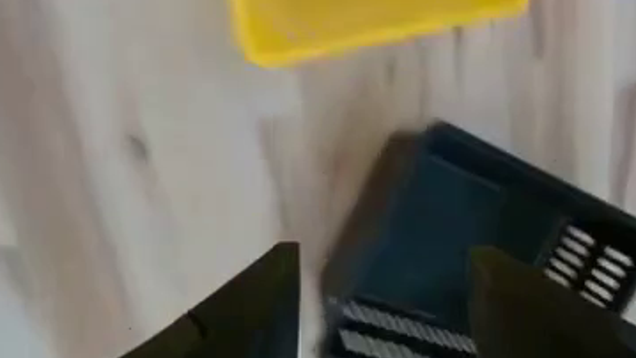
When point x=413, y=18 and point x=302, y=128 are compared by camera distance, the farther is point x=302, y=128.
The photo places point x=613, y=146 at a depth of 32.6 cm.
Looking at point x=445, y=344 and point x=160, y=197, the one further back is point x=445, y=344.
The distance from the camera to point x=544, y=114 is 30.5 cm.
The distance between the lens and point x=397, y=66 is 27.1 cm.
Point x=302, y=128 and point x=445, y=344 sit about 13.9 cm from each other.
